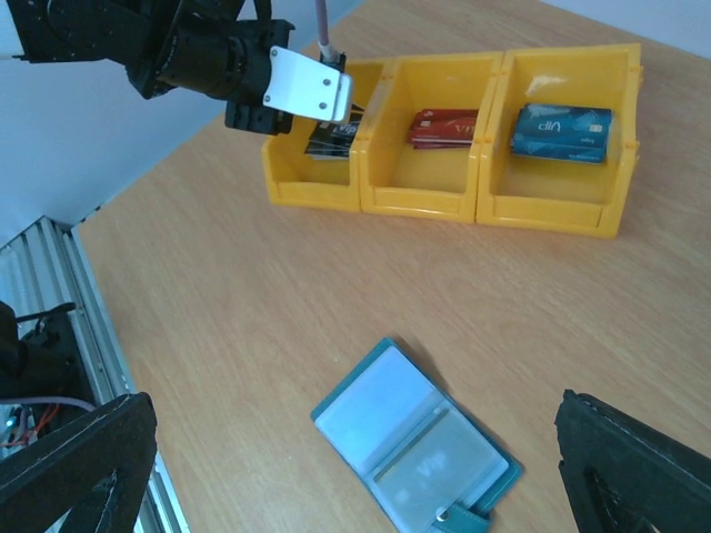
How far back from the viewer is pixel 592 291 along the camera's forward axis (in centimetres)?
38.1

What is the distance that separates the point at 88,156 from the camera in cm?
68.7

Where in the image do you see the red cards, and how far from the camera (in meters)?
(444, 124), 0.508 meters

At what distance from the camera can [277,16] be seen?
71.5 centimetres

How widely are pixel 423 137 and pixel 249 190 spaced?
0.24 metres

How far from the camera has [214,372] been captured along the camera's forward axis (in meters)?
0.47

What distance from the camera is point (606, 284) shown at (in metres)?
0.38

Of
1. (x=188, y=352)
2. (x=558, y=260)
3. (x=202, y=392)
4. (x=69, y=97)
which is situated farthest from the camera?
(x=69, y=97)

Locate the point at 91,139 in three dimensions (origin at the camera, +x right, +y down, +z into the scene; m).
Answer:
(-0.407, -0.193, 0.675)

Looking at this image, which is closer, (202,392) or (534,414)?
(534,414)

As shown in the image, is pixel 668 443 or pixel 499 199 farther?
pixel 499 199

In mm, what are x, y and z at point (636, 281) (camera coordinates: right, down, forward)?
(244, 16, 373)

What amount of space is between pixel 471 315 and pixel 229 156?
1.373 ft

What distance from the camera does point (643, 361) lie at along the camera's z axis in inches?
13.51

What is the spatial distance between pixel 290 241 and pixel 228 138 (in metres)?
0.24

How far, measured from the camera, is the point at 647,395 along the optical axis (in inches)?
13.05

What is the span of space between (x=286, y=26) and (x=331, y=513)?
1.390 feet

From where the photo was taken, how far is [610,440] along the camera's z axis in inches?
2.95
